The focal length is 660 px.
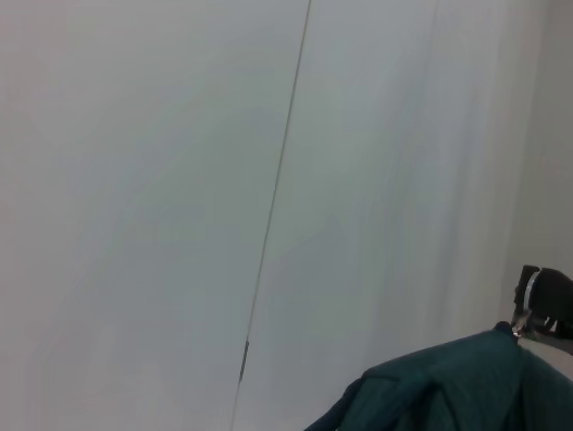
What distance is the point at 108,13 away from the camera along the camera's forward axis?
0.520 meters

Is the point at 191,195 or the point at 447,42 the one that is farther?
the point at 447,42

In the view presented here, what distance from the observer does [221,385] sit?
2.303ft

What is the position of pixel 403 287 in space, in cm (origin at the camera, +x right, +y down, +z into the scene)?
(19.8, 12.2, 112.6)

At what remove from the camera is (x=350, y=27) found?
2.849ft

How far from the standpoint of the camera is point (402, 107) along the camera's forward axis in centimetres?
104.3

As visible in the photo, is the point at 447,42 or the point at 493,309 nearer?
the point at 447,42

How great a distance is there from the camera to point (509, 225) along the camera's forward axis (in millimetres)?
1710

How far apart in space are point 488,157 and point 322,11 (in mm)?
795

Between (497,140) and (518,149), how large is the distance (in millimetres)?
198

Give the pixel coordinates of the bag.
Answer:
(439, 403)

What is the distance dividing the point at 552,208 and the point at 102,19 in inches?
57.43

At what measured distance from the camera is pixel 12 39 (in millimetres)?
451

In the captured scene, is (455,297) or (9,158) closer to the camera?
(9,158)

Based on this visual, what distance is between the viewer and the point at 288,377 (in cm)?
82.3

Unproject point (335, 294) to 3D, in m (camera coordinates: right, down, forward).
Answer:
(0.067, 0.108, 0.908)

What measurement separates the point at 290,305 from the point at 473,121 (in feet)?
2.388

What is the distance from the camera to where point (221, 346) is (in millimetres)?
695
